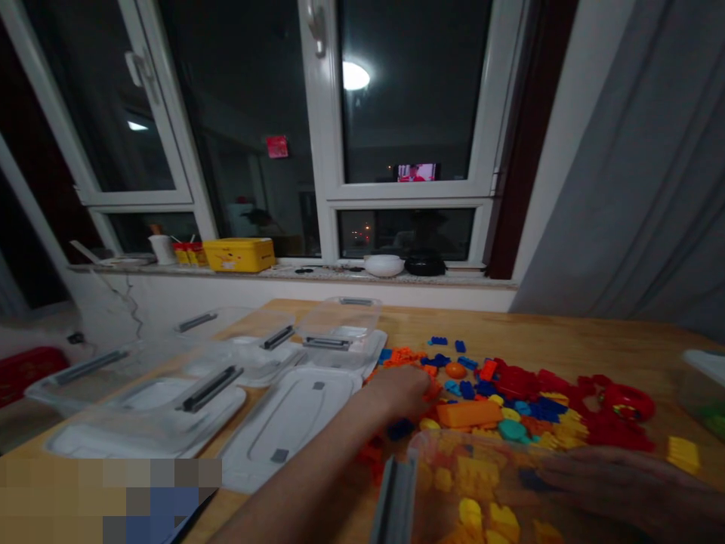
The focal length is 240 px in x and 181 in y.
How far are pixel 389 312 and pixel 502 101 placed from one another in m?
0.91

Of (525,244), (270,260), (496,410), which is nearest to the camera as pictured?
(496,410)

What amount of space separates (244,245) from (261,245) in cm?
5.6

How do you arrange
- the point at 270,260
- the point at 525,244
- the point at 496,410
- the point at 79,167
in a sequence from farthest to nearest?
the point at 79,167
the point at 270,260
the point at 525,244
the point at 496,410

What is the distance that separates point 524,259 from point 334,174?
73.7 centimetres

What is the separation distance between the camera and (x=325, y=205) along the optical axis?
3.050 feet

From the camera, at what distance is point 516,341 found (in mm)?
641

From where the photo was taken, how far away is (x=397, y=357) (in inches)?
21.64

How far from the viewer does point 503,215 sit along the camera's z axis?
28.04 inches

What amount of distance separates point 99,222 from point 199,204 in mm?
582

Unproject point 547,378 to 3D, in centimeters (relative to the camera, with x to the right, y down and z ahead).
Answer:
(36.5, 27.9, 46.7)

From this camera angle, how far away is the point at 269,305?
86.7cm

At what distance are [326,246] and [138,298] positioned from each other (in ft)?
3.01

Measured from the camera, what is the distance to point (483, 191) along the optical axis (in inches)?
31.16

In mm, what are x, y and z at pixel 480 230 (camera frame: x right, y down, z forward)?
(422, -198, 856)

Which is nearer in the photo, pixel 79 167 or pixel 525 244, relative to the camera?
pixel 525 244

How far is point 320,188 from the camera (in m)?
0.91

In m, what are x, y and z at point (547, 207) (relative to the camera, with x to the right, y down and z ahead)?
(0.507, -0.237, 0.652)

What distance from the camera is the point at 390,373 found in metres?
0.35

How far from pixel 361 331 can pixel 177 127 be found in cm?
119.1

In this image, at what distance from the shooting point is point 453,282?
80.2 centimetres

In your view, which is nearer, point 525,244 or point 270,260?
point 525,244
